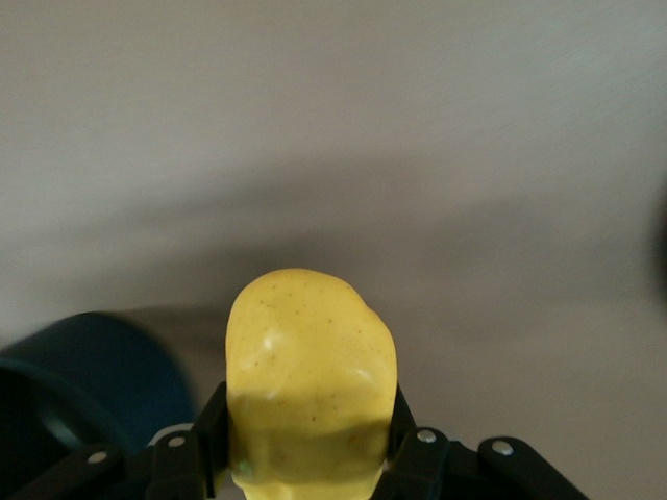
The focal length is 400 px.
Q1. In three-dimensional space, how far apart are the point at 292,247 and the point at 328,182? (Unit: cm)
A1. 5.0 cm.

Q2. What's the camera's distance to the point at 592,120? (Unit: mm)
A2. 218 mm.

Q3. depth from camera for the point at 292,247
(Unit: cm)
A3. 26.9 cm.

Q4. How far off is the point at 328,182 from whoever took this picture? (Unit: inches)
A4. 10.0 in.

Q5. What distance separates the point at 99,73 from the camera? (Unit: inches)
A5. 10.3 in.

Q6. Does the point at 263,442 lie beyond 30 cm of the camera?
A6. Nope.

